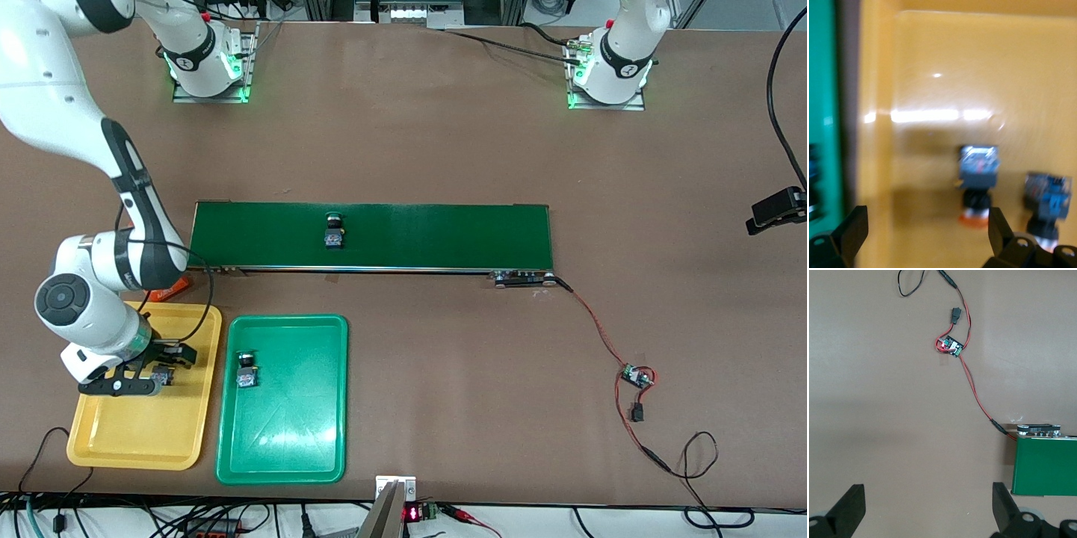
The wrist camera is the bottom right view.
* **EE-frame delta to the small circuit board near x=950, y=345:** right: 0.025 metres, up: 0.181 metres and forward: 0.392 metres
